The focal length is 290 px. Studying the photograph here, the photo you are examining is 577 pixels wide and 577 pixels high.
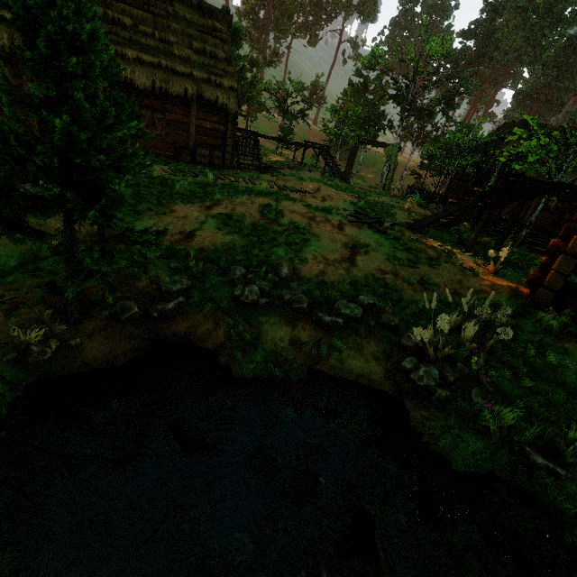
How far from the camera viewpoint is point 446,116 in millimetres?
28438

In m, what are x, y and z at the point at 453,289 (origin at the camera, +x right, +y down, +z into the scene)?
(3.98, 0.03, 6.95)

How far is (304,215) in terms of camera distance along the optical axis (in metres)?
9.99

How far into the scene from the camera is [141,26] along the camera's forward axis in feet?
44.2

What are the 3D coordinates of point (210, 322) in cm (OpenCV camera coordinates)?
(-138, 60, 510)

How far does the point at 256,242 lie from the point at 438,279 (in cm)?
474

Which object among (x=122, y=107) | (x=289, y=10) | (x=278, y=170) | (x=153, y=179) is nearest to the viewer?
(x=122, y=107)

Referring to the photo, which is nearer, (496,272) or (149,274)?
(149,274)

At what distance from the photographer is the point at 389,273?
736cm

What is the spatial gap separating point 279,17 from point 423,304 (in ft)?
194

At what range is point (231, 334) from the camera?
4.74 meters

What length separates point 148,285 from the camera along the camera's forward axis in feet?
17.1

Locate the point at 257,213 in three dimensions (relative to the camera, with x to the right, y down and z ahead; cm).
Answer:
(-102, -247, 945)

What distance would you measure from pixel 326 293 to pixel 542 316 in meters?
4.19

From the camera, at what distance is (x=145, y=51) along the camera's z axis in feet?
43.5

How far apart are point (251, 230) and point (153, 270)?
3191mm

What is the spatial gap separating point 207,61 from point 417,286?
15661 millimetres

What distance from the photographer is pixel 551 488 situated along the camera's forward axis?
3.58 m

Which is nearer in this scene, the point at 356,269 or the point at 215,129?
the point at 356,269

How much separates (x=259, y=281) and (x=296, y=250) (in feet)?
7.21

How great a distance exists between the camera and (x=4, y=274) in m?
4.63

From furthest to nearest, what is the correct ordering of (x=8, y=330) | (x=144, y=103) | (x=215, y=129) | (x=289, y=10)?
1. (x=289, y=10)
2. (x=215, y=129)
3. (x=144, y=103)
4. (x=8, y=330)

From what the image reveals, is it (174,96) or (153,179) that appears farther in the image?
(174,96)
